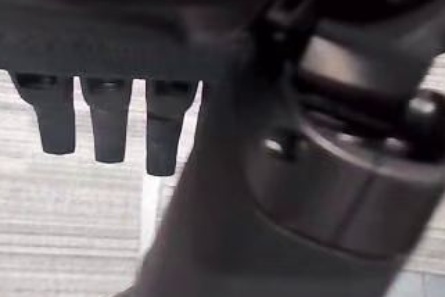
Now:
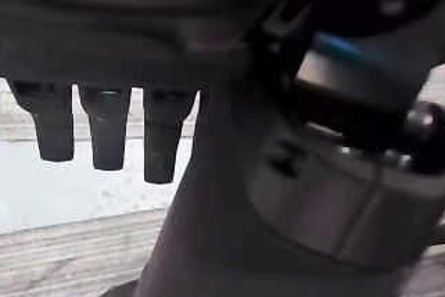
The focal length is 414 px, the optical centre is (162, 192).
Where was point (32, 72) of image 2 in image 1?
on the gripper
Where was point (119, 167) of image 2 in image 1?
on the gripper
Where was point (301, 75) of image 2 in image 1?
on the gripper
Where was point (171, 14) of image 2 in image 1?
on the gripper
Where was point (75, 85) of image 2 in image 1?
on the gripper
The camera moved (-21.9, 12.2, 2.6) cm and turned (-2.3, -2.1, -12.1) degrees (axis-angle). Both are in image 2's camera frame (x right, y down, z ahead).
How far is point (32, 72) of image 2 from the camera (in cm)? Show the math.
Same point in image 1: it moves with the camera, so can't triangulate
Depth by eye ≈ 6.2 cm
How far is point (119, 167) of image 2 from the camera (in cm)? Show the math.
Same point in image 1: it moves with the camera, so can't triangulate
Depth by eye ≈ 7.9 cm
